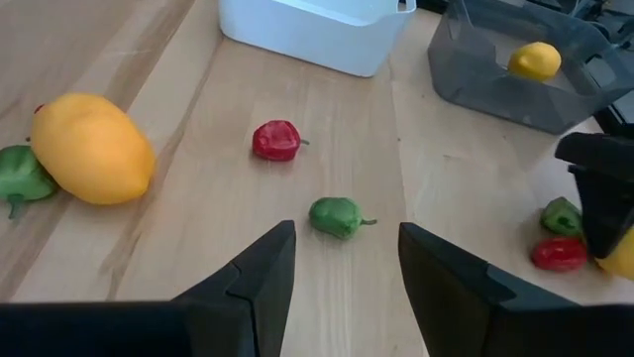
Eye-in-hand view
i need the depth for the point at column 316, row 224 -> 22.8cm.
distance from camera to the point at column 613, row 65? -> 36.3cm.
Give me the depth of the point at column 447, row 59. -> 35.5cm.
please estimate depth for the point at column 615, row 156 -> 20.8cm.
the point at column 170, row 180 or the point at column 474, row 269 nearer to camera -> The point at column 474, row 269.
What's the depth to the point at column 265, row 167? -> 25.7cm.
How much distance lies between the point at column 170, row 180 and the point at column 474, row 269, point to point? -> 21.1cm.
